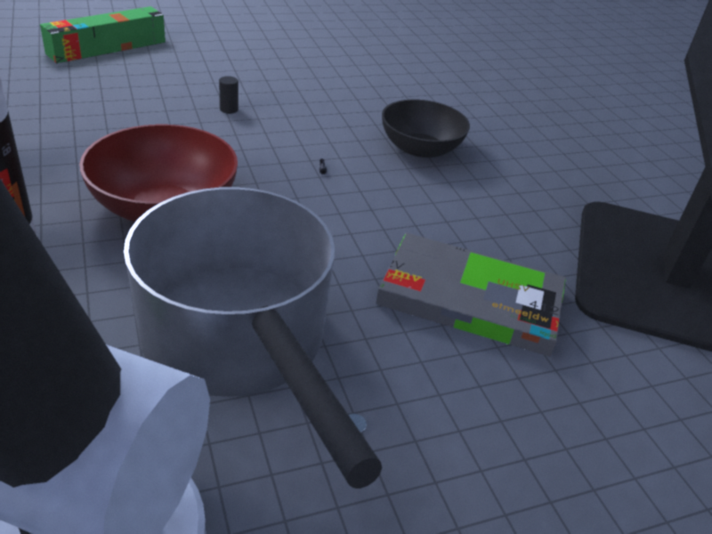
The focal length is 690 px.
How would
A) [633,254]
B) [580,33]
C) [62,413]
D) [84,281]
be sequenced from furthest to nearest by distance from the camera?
1. [580,33]
2. [633,254]
3. [84,281]
4. [62,413]

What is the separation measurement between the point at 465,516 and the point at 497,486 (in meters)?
0.039

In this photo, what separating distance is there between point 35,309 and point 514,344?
0.481 m

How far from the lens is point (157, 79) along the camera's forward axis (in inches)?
39.53

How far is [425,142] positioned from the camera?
33.84 inches

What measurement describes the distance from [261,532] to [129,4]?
40.80 inches

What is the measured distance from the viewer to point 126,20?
1.046 m

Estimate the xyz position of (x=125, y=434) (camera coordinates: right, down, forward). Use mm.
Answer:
(-106, 78, 321)

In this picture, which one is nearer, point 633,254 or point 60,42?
point 633,254

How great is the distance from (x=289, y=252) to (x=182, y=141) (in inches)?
9.29

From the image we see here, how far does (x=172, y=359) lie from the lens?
55.2 cm

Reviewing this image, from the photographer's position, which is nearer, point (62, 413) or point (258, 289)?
point (62, 413)

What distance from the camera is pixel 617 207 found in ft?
2.761

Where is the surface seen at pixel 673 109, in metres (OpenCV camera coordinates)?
(0.508, -0.251, 1.110)

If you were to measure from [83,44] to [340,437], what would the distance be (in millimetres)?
848

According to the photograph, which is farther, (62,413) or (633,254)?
(633,254)

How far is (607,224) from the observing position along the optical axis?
31.90 inches

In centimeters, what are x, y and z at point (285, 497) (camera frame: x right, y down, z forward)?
(-5.1, 16.7, 50.3)

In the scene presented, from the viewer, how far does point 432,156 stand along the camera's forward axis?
0.889 metres

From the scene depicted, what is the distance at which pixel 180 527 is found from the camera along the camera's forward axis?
0.440 meters

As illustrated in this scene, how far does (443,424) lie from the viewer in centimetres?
56.9

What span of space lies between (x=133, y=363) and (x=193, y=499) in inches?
5.56

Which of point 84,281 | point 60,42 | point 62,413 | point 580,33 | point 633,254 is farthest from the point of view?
point 580,33
